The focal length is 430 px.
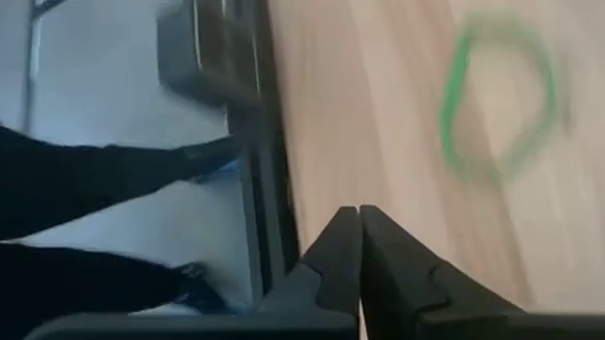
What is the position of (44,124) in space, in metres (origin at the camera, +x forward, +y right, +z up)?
(1.822, -1.063, 0.190)

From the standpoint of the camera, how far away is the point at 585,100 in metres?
0.163

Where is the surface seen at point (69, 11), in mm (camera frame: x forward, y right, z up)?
(1922, -1021, 699)

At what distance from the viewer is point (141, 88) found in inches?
61.45

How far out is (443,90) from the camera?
7.55 inches

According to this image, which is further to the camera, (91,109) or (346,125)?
(91,109)

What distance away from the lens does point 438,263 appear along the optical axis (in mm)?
75

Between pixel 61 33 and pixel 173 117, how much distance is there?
2.931 ft

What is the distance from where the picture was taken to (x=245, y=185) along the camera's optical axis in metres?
0.233

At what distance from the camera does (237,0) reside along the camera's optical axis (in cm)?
26.1

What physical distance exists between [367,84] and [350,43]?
0.026 meters

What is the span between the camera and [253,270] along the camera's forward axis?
22.1 centimetres

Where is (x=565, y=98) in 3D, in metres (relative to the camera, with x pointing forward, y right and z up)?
(0.166, 0.104, 0.028)

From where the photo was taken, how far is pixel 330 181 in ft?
0.693

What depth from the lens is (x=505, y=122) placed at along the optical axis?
176 millimetres

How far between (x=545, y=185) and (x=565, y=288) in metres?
0.039

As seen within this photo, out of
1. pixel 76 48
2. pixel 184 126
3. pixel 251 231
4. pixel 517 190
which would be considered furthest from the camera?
pixel 76 48

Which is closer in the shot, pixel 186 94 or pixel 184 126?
pixel 186 94

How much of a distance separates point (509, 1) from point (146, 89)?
4.966 feet

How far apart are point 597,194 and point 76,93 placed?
191.7 centimetres

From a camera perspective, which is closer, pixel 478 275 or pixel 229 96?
pixel 478 275

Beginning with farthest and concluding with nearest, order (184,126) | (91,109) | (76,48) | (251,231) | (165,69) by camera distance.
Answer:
(76,48), (91,109), (184,126), (251,231), (165,69)

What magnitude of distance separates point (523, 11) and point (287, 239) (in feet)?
0.488
